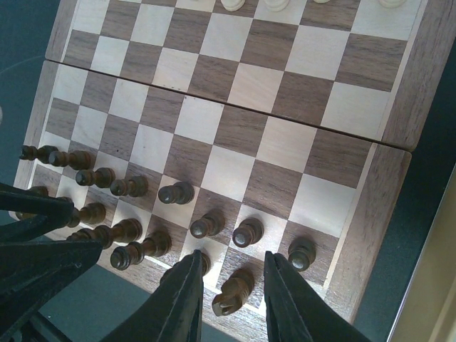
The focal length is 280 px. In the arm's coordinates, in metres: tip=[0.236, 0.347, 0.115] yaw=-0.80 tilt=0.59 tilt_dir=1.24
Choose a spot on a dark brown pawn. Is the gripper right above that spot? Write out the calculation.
Dark brown pawn: pixel (247, 234)
Going straight down, the gripper lands at: (271, 233)
Offset right in the image ≈ -0.009 m
Offset up in the image ≈ 0.003 m
Image right, in the arm's axes = (cos(yaw), sin(yaw)) = (cos(-0.80), sin(-0.80)) = (0.697, -0.717)
Image up, in the arm's axes = (-sin(yaw), cos(yaw)) = (0.717, 0.697)
Move = offset right * image right + offset up * image up = -0.009 * (0.697, -0.717) + 0.003 * (0.717, 0.697) = (-0.004, 0.009) m
Goal = tip + move = (0.236, 0.347) + (-0.004, 0.009) = (0.232, 0.356) m
Length of the move = sqrt((-0.004)^2 + 0.009^2) = 0.010 m
Lined up (within 0.02 m)? 0.010 < 0.02, so yes
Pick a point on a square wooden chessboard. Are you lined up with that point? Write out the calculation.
Square wooden chessboard: pixel (318, 184)
Going straight down, the gripper lands at: (271, 233)
Offset right in the image ≈ 0.029 m
Offset up in the image ≈ 0.029 m
Image right, in the arm's axes = (cos(yaw), sin(yaw)) = (cos(-0.80), sin(-0.80)) = (0.697, -0.717)
Image up, in the arm's axes = (-sin(yaw), cos(yaw)) = (0.717, 0.697)
Move = offset right * image right + offset up * image up = 0.029 * (0.697, -0.717) + 0.029 * (0.717, 0.697) = (0.041, -0.001) m
Goal = tip + move = (0.236, 0.347) + (0.041, -0.001) = (0.277, 0.346) m
Length of the move = sqrt(0.041^2 + (-0.001)^2) = 0.041 m
Lined up (within 0.02 m)? 0.041 >= 0.02, so no
